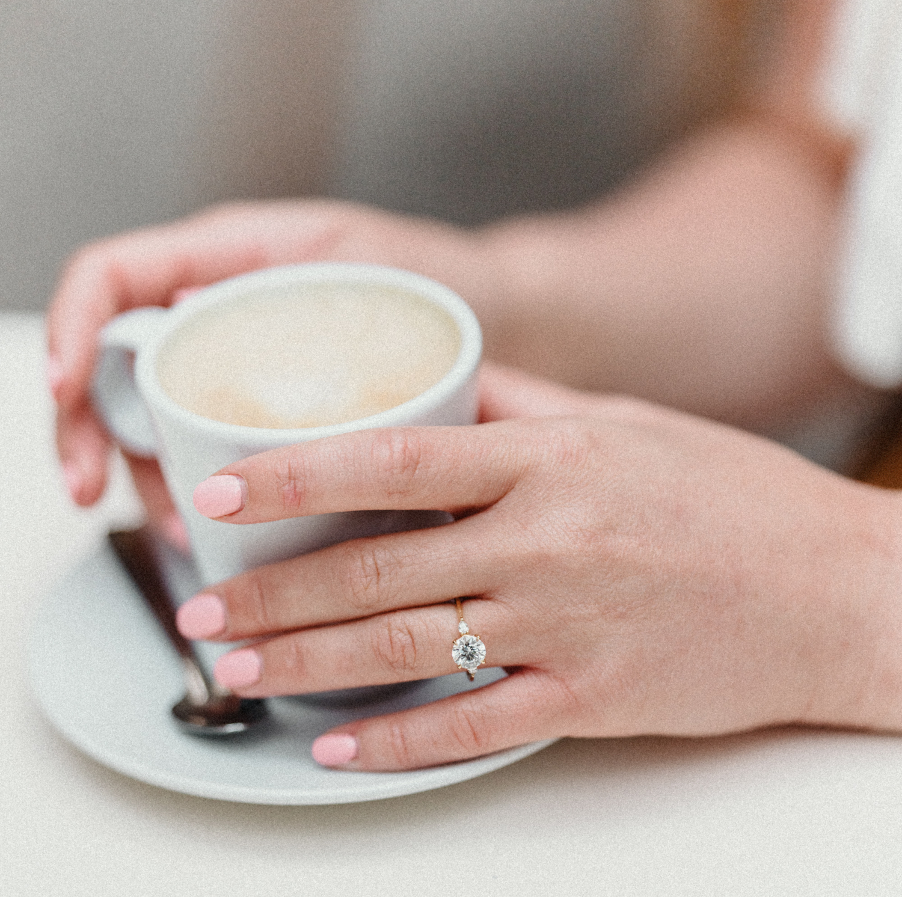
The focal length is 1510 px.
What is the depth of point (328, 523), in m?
0.345
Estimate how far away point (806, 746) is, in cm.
36.6
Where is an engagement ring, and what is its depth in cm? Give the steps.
Position in the image: (467, 646)
Endpoints: (457, 597), (472, 680)
Apparent span = √((472 − 457)² + (680 − 597)²) = 84 px
Physical span ≈ 1.9 cm
Distance from the camera = focal length × physical span ÷ apparent span = 1510 × 1.9 ÷ 84 = 34.2 cm
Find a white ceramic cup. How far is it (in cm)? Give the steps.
Position in the image: (233, 441)
Endpoints: (113, 436), (474, 392)
Apparent span = √((474 − 113)² + (436 − 392)²) = 364 px
Physical span ≈ 8.6 cm
Distance from the camera = focal length × physical span ÷ apparent span = 1510 × 8.6 ÷ 364 = 35.7 cm
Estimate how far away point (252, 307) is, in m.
0.393
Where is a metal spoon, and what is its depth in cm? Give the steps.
Position in the image: (200, 688)
Endpoints: (119, 531), (229, 733)
Apparent span = √((229 − 119)² + (733 − 531)²) = 230 px
Physical span ≈ 5.7 cm
Distance from the camera = focal length × physical span ÷ apparent span = 1510 × 5.7 ÷ 230 = 37.4 cm
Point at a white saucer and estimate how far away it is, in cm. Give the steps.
Position in the image: (141, 689)
Endpoints: (29, 646), (548, 743)
Apparent span = √((548 − 29)² + (743 − 646)²) = 528 px
Physical span ≈ 12.9 cm
Distance from the camera = focal length × physical span ÷ apparent span = 1510 × 12.9 ÷ 528 = 36.9 cm
